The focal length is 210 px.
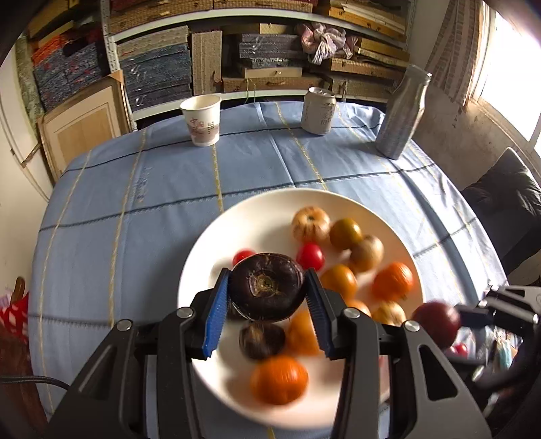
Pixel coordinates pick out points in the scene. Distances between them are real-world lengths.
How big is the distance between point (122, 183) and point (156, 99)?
96.5 centimetres

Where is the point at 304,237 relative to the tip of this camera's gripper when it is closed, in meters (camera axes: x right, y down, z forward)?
(0.039, -0.019, 0.083)

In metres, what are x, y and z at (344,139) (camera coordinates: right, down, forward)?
(0.163, -0.177, 0.396)

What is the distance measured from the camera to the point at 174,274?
215mm

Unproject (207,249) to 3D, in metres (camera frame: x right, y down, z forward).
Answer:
(-0.060, 0.026, 0.202)

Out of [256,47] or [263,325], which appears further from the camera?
[256,47]

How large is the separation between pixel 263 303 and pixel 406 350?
73 mm

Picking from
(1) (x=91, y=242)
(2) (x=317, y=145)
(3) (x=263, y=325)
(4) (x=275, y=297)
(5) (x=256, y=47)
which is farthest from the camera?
(5) (x=256, y=47)

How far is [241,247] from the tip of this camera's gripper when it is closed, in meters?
0.10

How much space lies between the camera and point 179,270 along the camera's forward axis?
8.59 inches

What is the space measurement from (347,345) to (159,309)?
20.0cm

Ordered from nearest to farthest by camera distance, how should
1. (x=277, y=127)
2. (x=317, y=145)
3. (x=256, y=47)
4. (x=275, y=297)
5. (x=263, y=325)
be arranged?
(x=275, y=297), (x=263, y=325), (x=317, y=145), (x=277, y=127), (x=256, y=47)

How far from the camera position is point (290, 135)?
1.266ft

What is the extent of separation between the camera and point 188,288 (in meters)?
0.17

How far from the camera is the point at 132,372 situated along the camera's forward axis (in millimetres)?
46

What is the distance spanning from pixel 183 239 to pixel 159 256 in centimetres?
3.8

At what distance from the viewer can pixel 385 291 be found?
0.579 ft

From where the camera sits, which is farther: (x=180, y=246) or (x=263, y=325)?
(x=180, y=246)

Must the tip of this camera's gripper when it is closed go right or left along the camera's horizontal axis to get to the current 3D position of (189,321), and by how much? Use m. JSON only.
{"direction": "left", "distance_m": 0.031}

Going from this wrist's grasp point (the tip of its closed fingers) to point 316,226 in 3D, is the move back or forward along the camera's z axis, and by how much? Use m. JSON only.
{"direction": "forward", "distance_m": 0.082}

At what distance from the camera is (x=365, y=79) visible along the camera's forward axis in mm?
1034

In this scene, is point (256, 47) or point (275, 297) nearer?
point (275, 297)

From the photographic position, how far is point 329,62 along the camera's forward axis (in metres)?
0.88

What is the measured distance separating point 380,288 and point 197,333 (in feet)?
0.59

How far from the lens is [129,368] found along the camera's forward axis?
1.76 inches

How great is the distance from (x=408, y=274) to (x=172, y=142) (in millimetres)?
441

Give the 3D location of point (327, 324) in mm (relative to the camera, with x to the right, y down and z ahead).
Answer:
(24, 41, 74)
